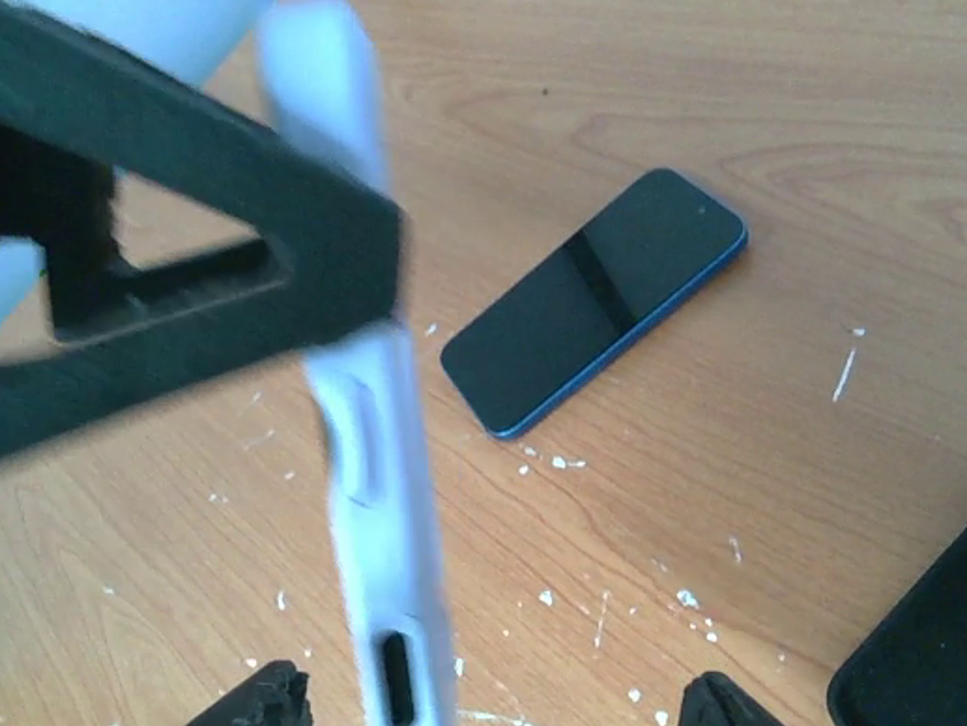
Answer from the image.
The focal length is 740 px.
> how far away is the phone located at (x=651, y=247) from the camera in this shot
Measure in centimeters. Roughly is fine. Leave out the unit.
33
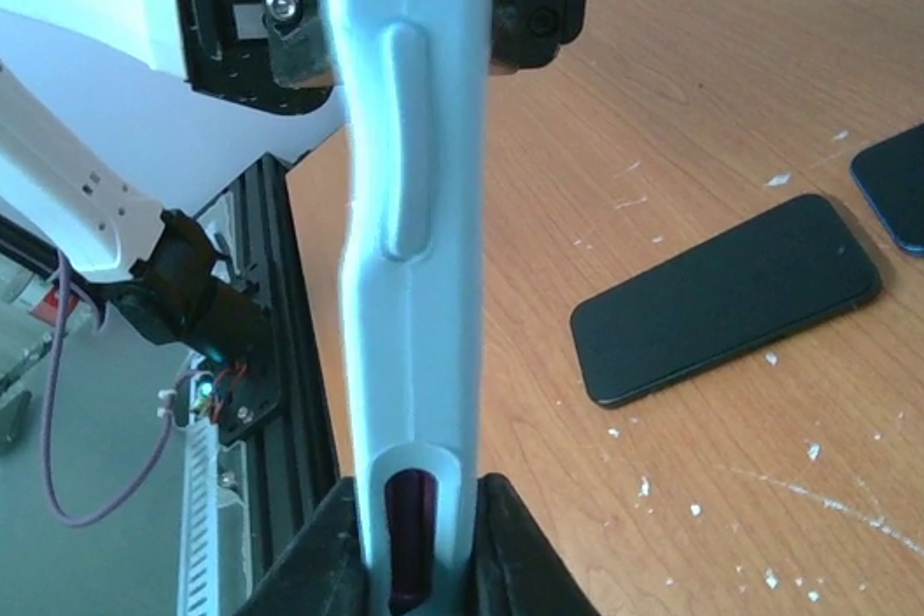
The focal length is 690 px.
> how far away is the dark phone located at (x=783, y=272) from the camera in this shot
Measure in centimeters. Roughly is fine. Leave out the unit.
33
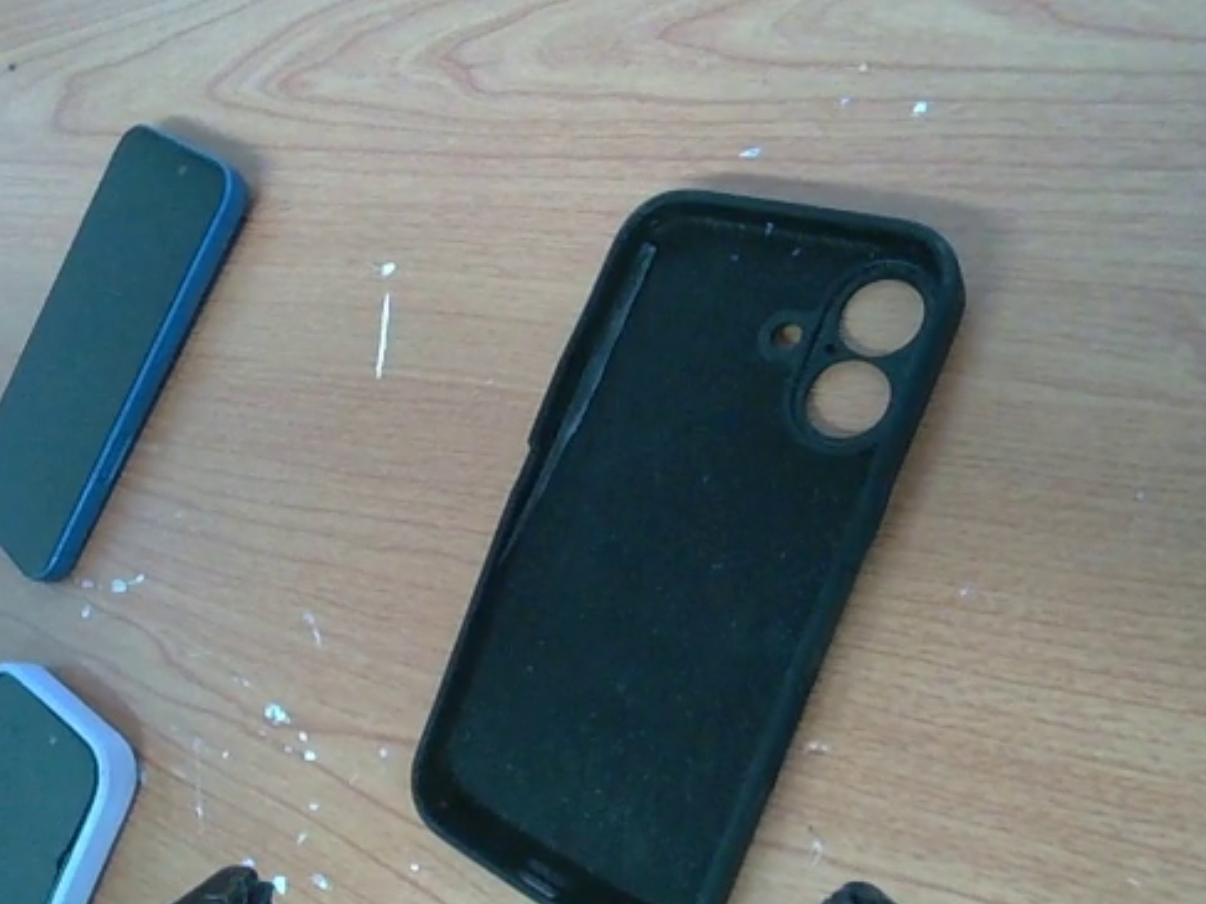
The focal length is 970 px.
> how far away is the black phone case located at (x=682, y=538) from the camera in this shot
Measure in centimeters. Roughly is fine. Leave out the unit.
20
